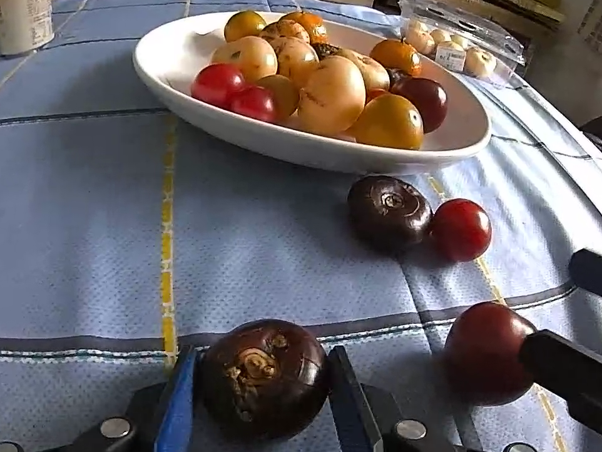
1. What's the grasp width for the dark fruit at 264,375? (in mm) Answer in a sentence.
The physical width of the dark fruit at 264,375 comes out to 38 millimeters.
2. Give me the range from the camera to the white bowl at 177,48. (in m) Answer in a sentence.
The white bowl at 177,48 has a depth from the camera of 0.262 meters.
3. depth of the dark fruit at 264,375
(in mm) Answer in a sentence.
Relative to the camera, the dark fruit at 264,375 sits at a depth of 106 millimeters.
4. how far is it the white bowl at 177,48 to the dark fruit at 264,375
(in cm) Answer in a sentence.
The 3D distance between the white bowl at 177,48 and the dark fruit at 264,375 comes to 26.0 centimeters.
